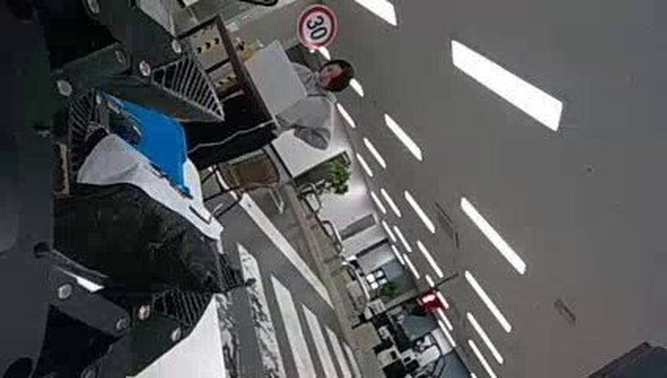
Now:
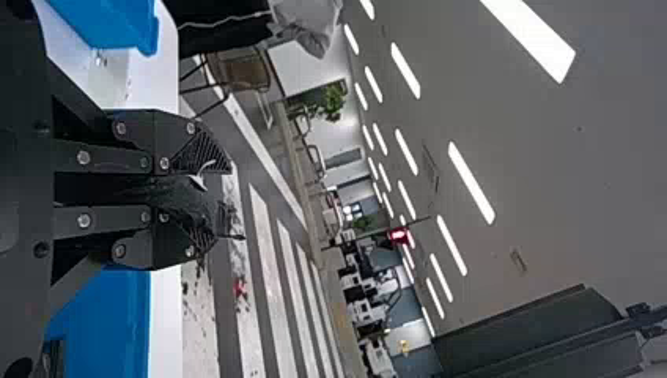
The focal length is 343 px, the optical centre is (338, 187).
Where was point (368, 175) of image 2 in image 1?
[386, 239]
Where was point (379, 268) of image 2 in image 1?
[416, 337]
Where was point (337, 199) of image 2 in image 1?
[358, 269]
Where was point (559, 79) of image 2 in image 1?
[554, 128]
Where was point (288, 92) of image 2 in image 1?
[294, 173]
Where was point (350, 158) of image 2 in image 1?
[364, 225]
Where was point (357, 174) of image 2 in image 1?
[374, 239]
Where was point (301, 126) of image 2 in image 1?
[312, 204]
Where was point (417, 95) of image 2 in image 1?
[419, 157]
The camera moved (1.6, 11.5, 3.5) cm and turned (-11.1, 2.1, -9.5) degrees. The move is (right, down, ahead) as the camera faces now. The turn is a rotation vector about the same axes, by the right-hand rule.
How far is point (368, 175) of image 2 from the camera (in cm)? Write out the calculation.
Match in image 1: (386, 239)
Lens distortion: small
Corrected for the turn = (386, 239) rotated by (11.1, -2.1, 9.5) degrees = (369, 178)
Shift in y = 178 − 175 = 3 px, too small to triangulate
Estimated depth ≈ 781.0 cm
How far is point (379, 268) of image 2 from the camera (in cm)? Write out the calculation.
Match in image 1: (416, 337)
Lens distortion: small
Corrected for the turn = (416, 337) rotated by (11.1, -2.1, 9.5) degrees = (380, 272)
Shift in y = 272 − 268 = 4 px, too small to triangulate
Estimated depth ≈ 871.2 cm
